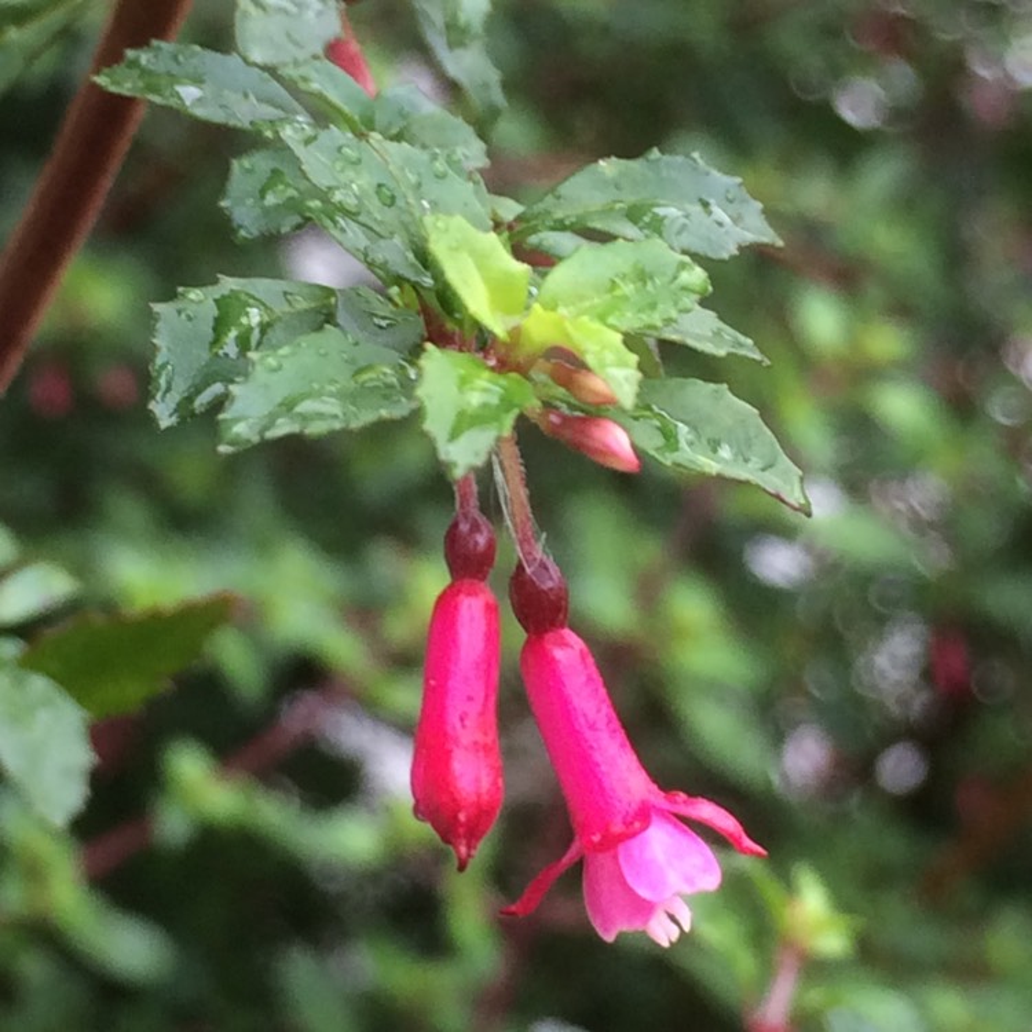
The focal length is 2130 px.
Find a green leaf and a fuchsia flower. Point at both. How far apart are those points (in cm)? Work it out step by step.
Green leaf: at (655, 207), depth ≈ 9.2 cm
Fuchsia flower: at (461, 698), depth ≈ 8.7 cm
Difference across the image ≈ 2.2 cm
Depth difference = 9.2 - 8.7 = 0.5 cm
Straight-line distance = √(difference across the image² + depth difference²) = √(2.2² + 0.5²) = 2.3 cm
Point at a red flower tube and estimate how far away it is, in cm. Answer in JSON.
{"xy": [615, 805], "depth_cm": 9.1}
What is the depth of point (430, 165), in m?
0.086
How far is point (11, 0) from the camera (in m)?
0.098
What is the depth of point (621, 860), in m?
0.090
